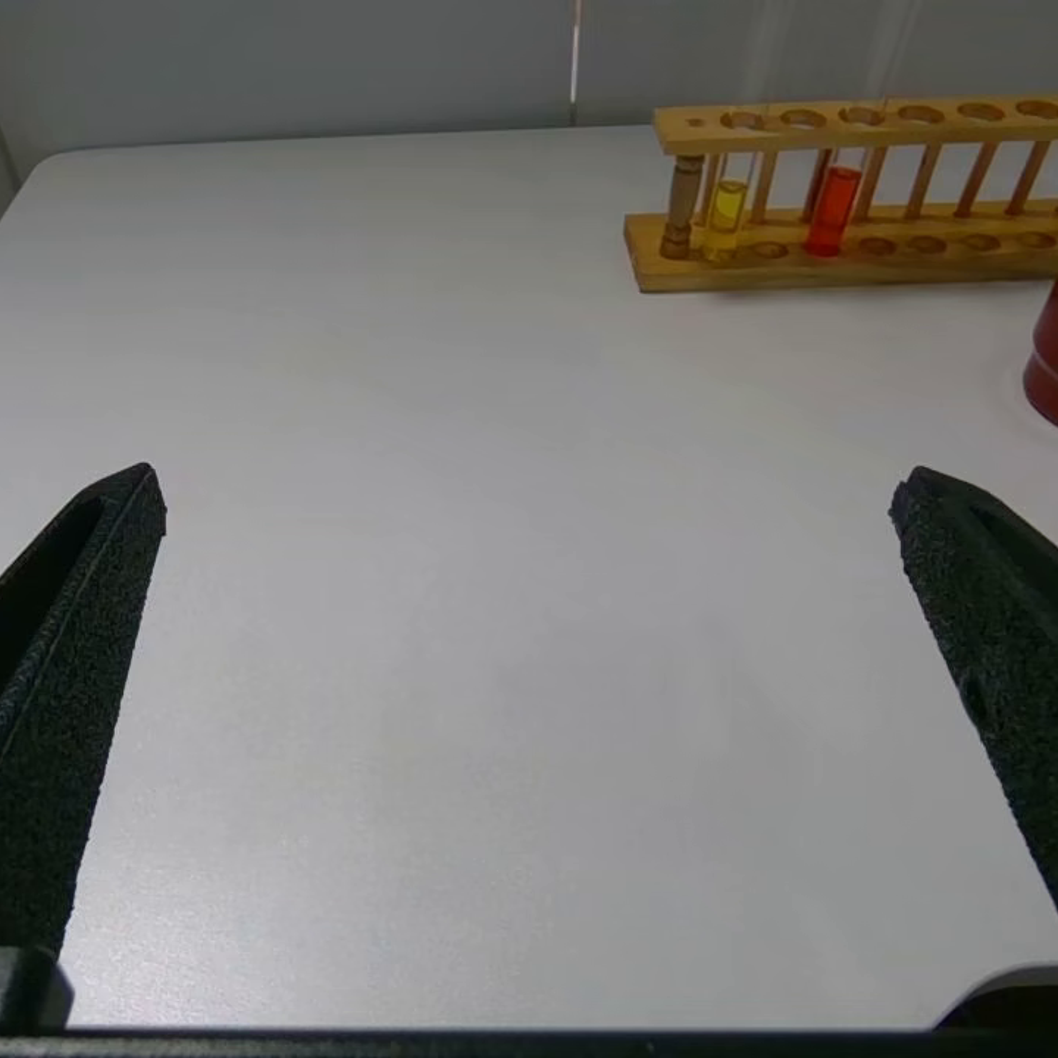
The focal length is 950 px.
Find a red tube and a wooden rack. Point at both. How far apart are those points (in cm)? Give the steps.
Red tube: pixel (844, 178), depth: about 49.4 cm
Wooden rack: pixel (914, 240), depth: about 51.2 cm
Difference across the image: about 5.3 cm
Depth difference = 51.2 - 49.4 = 1.8 cm
Distance = sqrt(difference across the image^2 + depth difference^2) = sqrt(5.3^2 + 1.8^2) = 5.6 cm
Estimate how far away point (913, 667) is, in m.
0.334
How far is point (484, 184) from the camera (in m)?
0.584
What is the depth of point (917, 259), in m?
0.501
